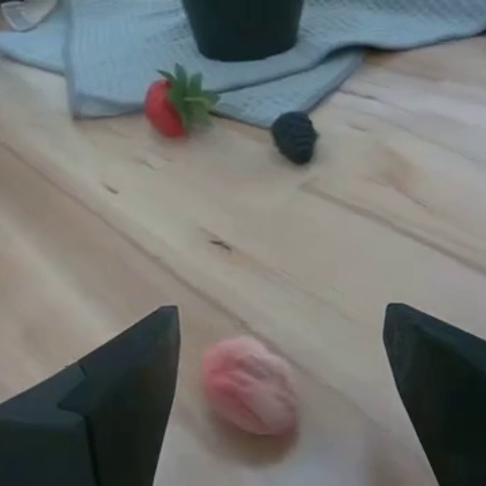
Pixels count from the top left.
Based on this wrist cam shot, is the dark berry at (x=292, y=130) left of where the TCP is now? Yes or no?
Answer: no
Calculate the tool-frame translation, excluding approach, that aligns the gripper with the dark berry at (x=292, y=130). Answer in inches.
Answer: 0.6 inches to the right; 1.3 inches up
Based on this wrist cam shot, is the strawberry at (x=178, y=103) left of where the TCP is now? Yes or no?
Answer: yes
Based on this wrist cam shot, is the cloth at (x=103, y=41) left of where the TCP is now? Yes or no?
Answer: yes
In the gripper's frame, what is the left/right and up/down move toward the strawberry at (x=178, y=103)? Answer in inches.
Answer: 1.8 inches to the left; 1.7 inches up
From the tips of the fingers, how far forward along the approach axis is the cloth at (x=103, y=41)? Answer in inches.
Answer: 12.9 inches
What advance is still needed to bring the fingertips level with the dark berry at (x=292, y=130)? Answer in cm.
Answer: 13.2 centimetres
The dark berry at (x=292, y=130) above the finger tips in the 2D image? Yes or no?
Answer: yes
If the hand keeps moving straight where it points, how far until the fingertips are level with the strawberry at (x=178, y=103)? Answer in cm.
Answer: 16.4 centimetres
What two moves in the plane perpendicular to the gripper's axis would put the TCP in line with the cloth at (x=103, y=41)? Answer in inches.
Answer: 5.2 inches to the left; 3.5 inches up
